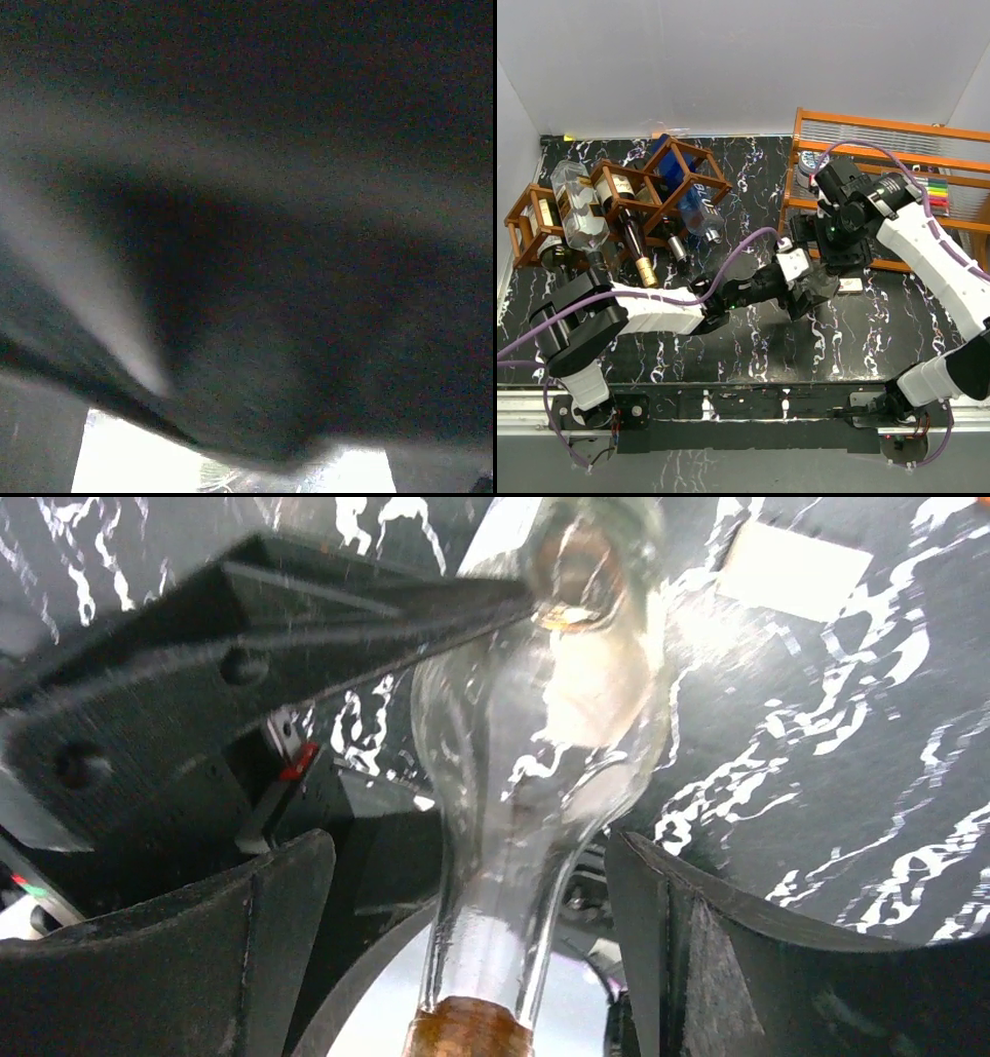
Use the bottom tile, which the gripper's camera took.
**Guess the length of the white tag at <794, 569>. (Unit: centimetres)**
6.3 centimetres

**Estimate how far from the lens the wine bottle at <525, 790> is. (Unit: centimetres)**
12.9 centimetres

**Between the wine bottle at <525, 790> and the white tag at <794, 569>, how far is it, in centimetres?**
20.9 centimetres

